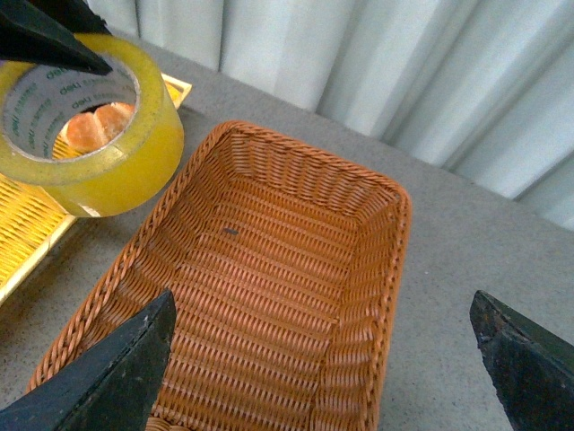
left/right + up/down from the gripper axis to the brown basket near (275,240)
2.2 cm left, 15.3 cm down.
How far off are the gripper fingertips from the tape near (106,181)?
16.0 cm.
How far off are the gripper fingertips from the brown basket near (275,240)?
30.5 cm.
